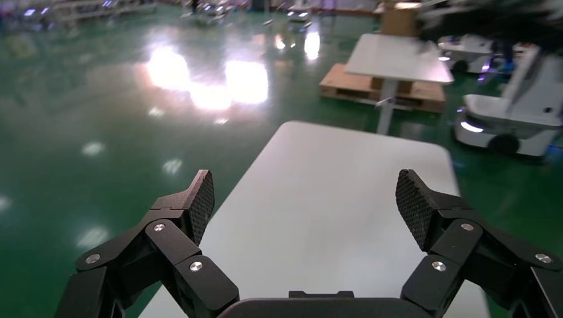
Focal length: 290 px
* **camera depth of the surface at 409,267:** 0.554 m
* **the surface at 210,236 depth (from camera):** 0.572 m
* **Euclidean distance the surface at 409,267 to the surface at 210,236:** 0.391 m
